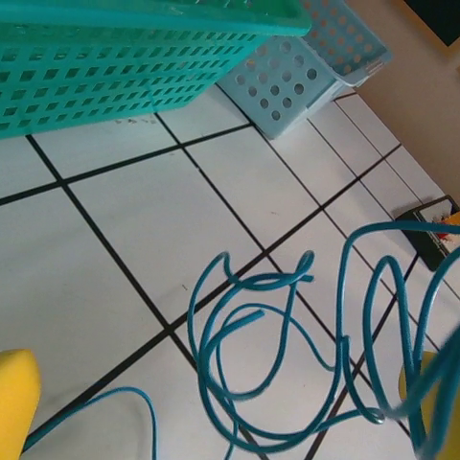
Prompt: Estimate the vertical offset, in the gripper's frame, from the end-effector axis to the teal basket at (100, 67). Roughly is fine. Tell me briefly.
Response: I'd say 63 mm up.

Prompt: Estimate the vertical offset, in the gripper's frame, from the end-effector axis to the pale blue perforated basket at (291, 77). Roughly is fine. Tell me briefly.
Response: I'd say 49 mm up.

Prompt: Estimate how much forward motion is left before the fingertips draw level with the pale blue perforated basket at (291, 77). Roughly is fine. Tell me briefly.
Response: The pale blue perforated basket at (291, 77): 263 mm.

Prompt: How far must you still advance to be level with the teal basket at (100, 67)? Roughly is fine. Tell me briefly.
Response: Roughly 122 mm ahead of the tips.

Prompt: Exercise: find the lateral displacement from the fingertips to the teal basket at (100, 67). Roughly is fine. Tell me briefly.
Response: It comes to 55 mm left.

